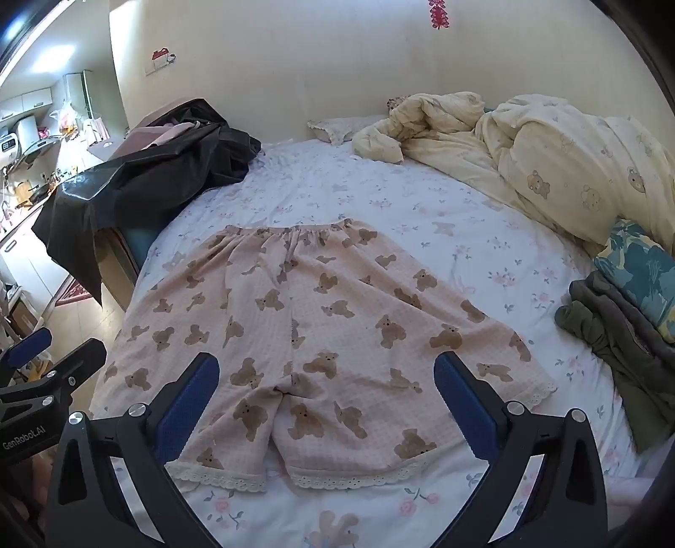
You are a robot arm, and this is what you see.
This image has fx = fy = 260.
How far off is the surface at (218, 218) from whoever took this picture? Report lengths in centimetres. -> about 66.3 cm
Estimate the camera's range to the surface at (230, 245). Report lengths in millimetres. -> about 512 mm
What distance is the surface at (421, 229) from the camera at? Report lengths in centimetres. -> about 50.7 cm
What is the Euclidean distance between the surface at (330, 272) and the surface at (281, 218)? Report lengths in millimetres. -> about 258 mm
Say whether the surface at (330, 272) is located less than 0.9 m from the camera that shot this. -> yes
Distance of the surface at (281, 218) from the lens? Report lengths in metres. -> about 0.618 m
